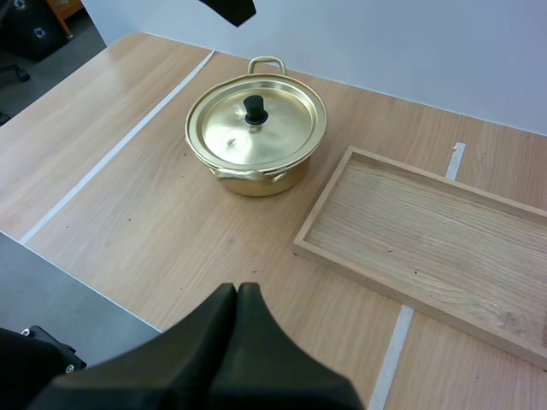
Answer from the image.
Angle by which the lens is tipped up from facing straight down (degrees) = 35
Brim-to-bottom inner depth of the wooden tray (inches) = 0.6
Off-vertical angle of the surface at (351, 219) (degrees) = 90
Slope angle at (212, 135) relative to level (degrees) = 9
